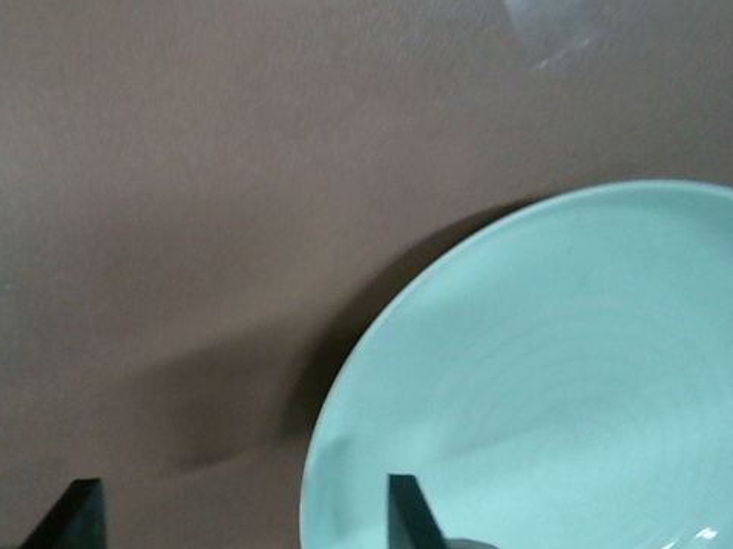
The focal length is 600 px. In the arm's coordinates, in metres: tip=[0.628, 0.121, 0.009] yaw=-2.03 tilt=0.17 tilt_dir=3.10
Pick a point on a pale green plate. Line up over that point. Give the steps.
Pale green plate: at (566, 378)
Spot straight below the gripper: (246, 465)
Gap right in the image: about 0.099 m
Gap up in the image: about 0.023 m
Image right, in the arm's axes = (cos(yaw), sin(yaw)) = (cos(-2.03), sin(-2.03)) = (-0.443, -0.896)
Image up, in the arm's axes = (-sin(yaw), cos(yaw)) = (0.896, -0.443)
Move = gap right * image right + gap up * image up = 0.099 * (-0.443, -0.896) + 0.023 * (0.896, -0.443) = (-0.023, -0.099) m
Goal = tip + move = (0.628, 0.121) + (-0.023, -0.099) = (0.605, 0.022) m
Distance to move = sqrt((-0.023)^2 + (-0.099)^2) = 0.102 m
Lined up before moving (within 0.02 m)? 0.102 >= 0.02, so no
